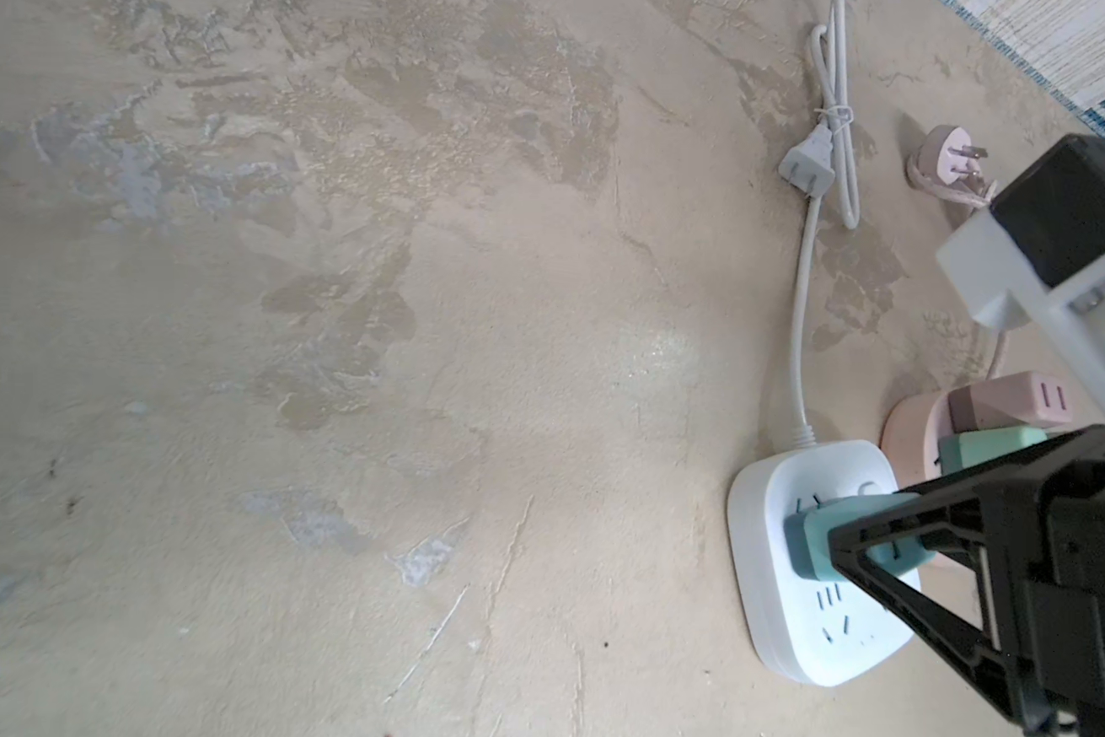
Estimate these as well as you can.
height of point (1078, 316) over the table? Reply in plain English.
Relative to the table, the height of point (1078, 316) is 15.4 centimeters.
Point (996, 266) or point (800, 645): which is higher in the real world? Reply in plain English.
Of point (996, 266) and point (800, 645), point (996, 266) is higher.
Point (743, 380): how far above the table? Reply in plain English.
Point (743, 380) is 0.0 centimeters above the table.
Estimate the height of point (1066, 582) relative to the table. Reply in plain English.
Point (1066, 582) is 14.8 centimeters above the table.
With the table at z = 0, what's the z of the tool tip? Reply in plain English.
The fingertips are 12.8 centimeters off the table.
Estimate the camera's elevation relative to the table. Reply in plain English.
The camera is 21.8 centimeters above the table.
